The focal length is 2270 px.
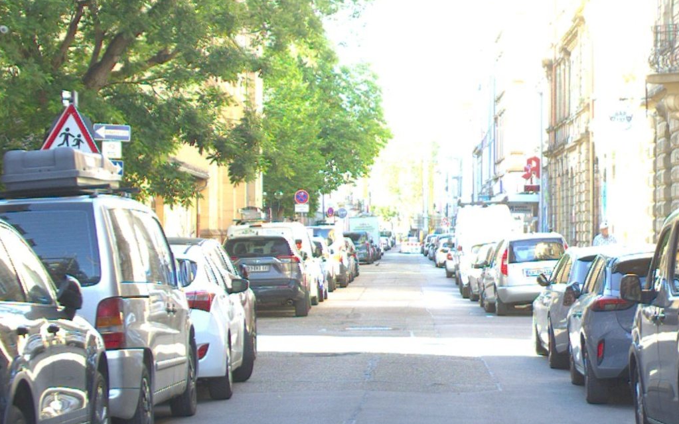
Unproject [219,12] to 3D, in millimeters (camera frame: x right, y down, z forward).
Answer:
(-2384, -3948, 45530)

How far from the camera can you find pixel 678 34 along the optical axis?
51.5 metres

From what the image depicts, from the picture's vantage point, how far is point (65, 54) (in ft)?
142

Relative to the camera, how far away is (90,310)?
13259 millimetres

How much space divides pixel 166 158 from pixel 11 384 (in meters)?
34.7

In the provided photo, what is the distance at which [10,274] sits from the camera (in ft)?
37.7

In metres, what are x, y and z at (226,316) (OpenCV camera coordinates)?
(-1.03, 0.95, 20.78)

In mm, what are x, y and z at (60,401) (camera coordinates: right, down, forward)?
(-1445, 971, 11816)

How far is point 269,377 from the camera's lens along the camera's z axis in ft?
78.6

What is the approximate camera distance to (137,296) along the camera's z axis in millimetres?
15872

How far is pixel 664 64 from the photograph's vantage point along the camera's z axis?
55028 mm

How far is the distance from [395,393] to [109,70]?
80.8 feet

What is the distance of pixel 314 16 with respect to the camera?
48131 mm

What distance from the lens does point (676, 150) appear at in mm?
51585
